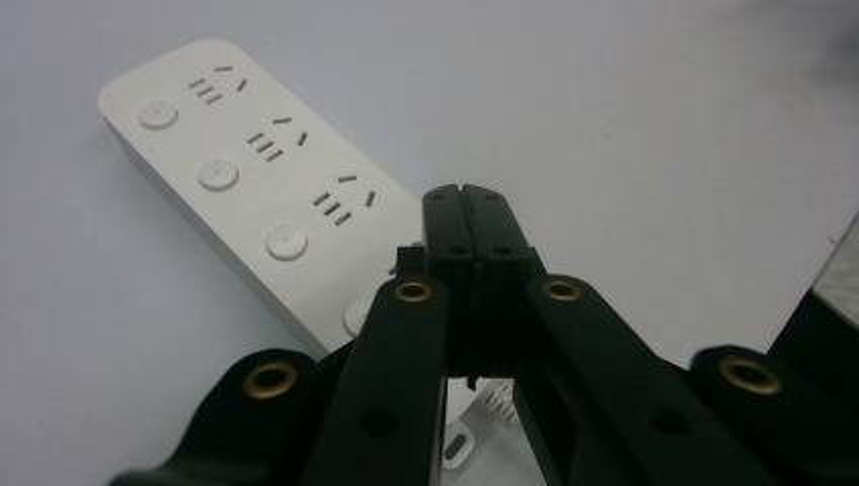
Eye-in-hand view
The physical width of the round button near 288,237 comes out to 0.5 inches.
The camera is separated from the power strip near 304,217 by 6.7 inches.
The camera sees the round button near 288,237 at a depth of 6.4 inches.
